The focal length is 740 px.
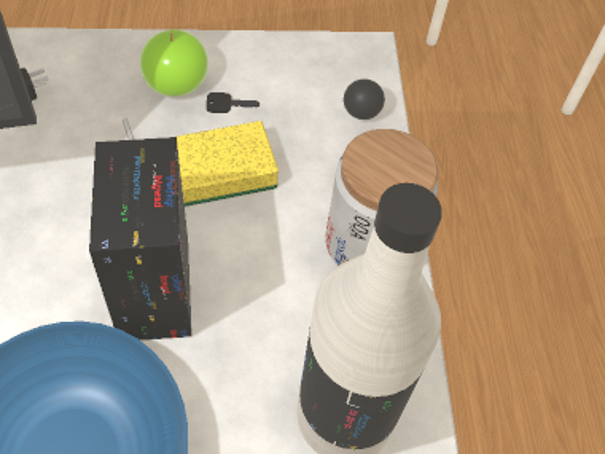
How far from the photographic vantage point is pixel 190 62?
73.8cm

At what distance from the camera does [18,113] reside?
58.8cm

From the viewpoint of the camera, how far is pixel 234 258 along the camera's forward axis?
0.687m

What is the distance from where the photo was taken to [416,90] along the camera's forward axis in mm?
1872

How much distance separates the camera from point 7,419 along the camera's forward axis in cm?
58.7

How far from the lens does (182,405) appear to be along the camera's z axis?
0.567m

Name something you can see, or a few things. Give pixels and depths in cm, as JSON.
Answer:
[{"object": "bottle", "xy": [371, 333], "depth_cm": 42.7}, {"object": "box", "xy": [140, 238], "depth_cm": 51.2}]

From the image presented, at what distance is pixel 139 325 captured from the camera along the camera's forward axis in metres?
0.614
